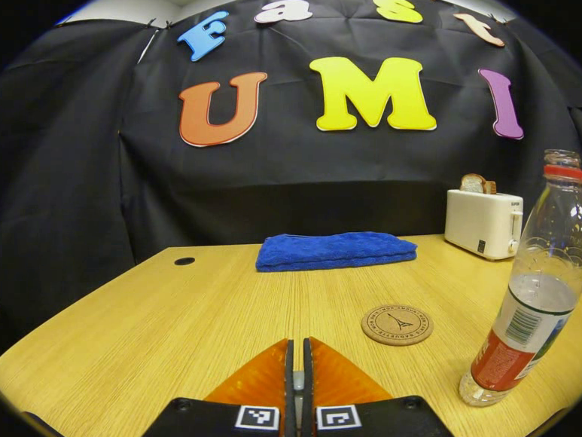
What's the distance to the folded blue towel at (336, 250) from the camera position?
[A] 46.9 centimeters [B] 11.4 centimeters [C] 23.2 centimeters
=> A
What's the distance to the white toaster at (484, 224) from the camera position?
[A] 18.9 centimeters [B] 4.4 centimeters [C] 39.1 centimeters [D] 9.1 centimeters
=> C
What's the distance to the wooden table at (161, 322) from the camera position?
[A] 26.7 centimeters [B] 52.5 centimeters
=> A
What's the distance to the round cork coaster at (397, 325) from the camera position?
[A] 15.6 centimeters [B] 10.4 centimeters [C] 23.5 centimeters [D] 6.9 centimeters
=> C
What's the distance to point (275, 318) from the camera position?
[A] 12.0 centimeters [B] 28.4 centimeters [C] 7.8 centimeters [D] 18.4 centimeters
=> B
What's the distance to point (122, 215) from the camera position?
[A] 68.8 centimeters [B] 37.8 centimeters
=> A
